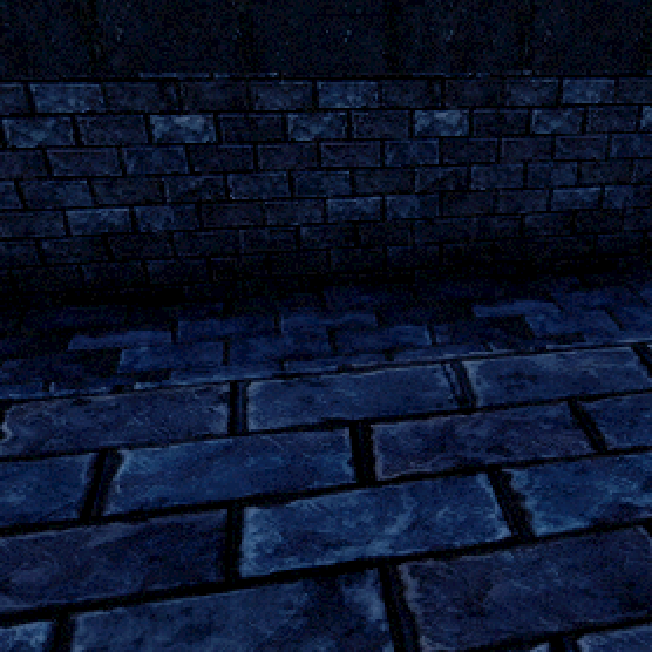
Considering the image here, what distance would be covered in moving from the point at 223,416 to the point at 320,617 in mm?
591

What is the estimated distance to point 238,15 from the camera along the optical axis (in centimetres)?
396

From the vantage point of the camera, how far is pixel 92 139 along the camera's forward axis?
13.7 feet

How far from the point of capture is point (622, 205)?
177 inches

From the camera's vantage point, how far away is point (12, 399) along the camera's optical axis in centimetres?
171

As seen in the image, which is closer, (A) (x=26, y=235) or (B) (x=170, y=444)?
(B) (x=170, y=444)

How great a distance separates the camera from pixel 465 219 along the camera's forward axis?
14.7ft

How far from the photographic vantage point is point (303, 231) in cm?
445

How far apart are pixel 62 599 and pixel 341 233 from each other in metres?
3.45

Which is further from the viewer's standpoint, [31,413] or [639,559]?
[31,413]

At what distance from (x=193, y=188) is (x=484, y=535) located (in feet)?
11.1

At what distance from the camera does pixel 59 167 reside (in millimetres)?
4231

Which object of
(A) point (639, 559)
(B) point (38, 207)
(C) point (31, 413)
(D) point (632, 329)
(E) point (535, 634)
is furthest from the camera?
(B) point (38, 207)

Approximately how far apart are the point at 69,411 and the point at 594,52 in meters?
3.54

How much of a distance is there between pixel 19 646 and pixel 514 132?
12.5 feet

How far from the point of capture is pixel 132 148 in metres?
4.21

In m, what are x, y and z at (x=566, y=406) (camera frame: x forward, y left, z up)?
(1.53, -0.52, -0.17)

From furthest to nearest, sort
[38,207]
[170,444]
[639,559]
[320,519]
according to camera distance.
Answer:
1. [38,207]
2. [170,444]
3. [320,519]
4. [639,559]

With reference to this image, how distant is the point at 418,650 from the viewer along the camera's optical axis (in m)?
1.02

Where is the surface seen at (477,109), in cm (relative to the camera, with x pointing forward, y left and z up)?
(420, -85, 116)

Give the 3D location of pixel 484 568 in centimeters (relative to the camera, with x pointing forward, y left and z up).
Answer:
(114, -25, -39)

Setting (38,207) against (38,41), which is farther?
(38,207)

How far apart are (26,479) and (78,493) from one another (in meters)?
0.11
